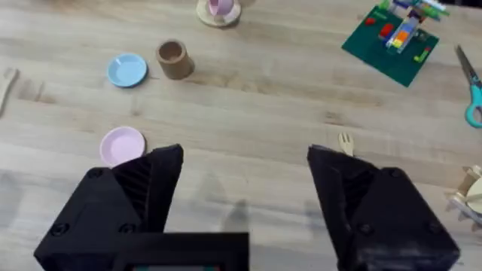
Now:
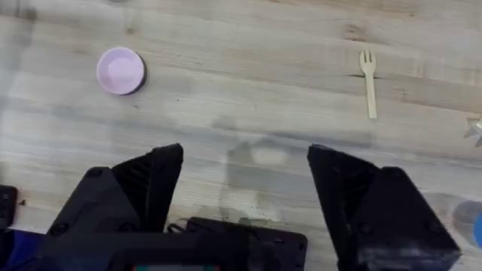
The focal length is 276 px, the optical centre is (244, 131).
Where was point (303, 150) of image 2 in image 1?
[295, 224]
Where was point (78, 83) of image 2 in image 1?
[80, 158]
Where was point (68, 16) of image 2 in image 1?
[82, 101]
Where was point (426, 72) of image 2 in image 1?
[399, 151]
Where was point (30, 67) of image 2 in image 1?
[37, 143]
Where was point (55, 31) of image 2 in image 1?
[68, 112]
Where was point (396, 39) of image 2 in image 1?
[368, 123]
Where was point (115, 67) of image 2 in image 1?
[118, 144]
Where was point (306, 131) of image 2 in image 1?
[296, 205]
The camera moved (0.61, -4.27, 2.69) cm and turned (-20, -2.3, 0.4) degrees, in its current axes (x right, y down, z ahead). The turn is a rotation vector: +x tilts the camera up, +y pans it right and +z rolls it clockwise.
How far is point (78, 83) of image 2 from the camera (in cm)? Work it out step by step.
Same point in image 1: (80, 158)
Lens distortion: small
Without the rotation = (80, 158) rotated by (20, 2.3, -0.4) degrees = (90, 62)
Shift in y = 62 - 83 = -21 px
Pixels from centre = 62 - 131 = -69 px
Depth = (focal length × move down - pixels from centre × move ahead) / shift = (276 × (-4.27) - (-69) × 2.69) / (-21) = (-1178.52 - (-185.61)) / (-21) = -992.91 / (-21) = 47.3 cm
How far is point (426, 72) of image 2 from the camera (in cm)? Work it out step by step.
Same point in image 1: (399, 151)
Lens distortion: small
Without the rotation = (399, 151) rotated by (20, 2.3, -0.4) degrees = (420, 51)
Shift in y = 51 - 72 = -21 px
Pixels from centre = 51 - 131 = -80 px
Depth = (focal length × move down - pixels from centre × move ahead) / shift = (276 × (-4.27) - (-80) × 2.69) / (-21) = (-1178.52 - (-215.2)) / (-21) = -963.32 / (-21) = 45.9 cm
